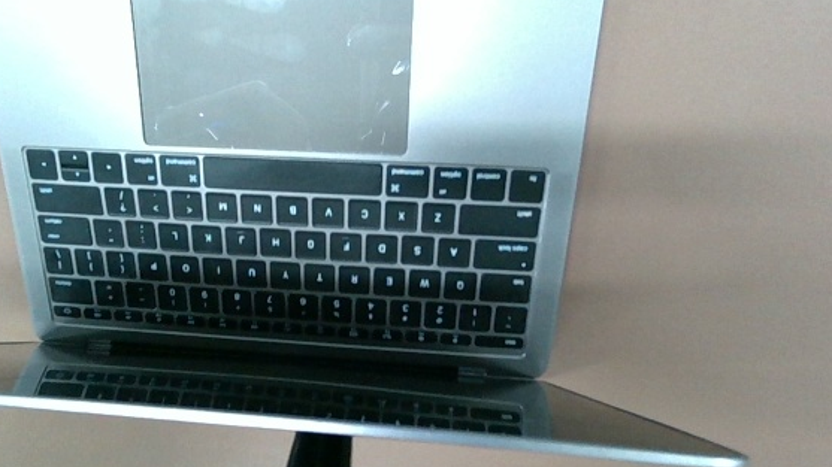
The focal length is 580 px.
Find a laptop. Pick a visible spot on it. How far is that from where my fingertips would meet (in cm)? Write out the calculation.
Where the fingertips would meet: pixel (327, 458), depth ≈ 16.4 cm
Laptop: pixel (290, 178), depth ≈ 29.6 cm
Forward = object depth - fingertip depth = 29.6 - 16.4 = 13.2 cm
Right of the fingertips ≈ -2.7 cm
Down from the fingertips ≈ -9.6 cm
Distance = sqrt(forward^2 + right^2 + down^2) = sqrt(13.2^2 + (-2.7)^2 + (-9.6)^2) = 16.5 cm
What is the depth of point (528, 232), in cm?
29.4
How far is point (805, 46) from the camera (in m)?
0.261
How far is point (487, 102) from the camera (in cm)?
27.5
